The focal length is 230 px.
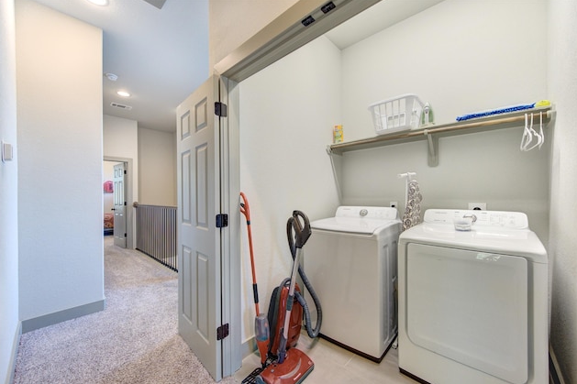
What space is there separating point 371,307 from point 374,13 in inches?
109

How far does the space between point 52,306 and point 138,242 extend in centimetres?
322

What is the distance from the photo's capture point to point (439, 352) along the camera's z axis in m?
1.39

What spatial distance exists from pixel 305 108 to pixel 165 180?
5.32 m

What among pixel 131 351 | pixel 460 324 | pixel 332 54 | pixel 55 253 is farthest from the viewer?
pixel 332 54

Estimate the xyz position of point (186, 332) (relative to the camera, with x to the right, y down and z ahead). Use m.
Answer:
(-0.83, 1.15, 1.87)

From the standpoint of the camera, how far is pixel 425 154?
2297 mm

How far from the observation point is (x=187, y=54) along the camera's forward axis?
2.97 m

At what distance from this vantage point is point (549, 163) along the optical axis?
1695 mm

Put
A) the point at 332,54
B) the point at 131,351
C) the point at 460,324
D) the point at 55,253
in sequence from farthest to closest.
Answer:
the point at 332,54
the point at 55,253
the point at 131,351
the point at 460,324

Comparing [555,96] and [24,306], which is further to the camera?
[24,306]

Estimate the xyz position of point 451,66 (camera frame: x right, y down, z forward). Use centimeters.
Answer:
(155, -119, 219)

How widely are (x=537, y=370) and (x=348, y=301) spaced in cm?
100

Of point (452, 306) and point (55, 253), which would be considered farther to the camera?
point (55, 253)

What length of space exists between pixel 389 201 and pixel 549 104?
1344 millimetres

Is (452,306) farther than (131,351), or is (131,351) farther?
(131,351)

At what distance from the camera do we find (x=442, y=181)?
86.8 inches

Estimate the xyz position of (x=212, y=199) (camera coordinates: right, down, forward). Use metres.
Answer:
(-0.51, 0.05, 1.52)

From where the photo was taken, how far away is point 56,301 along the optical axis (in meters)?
2.21

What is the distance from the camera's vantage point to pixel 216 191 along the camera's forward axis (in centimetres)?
152

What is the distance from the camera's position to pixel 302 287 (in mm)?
2121

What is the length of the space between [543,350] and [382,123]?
182cm

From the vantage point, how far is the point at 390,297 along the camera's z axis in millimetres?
1814
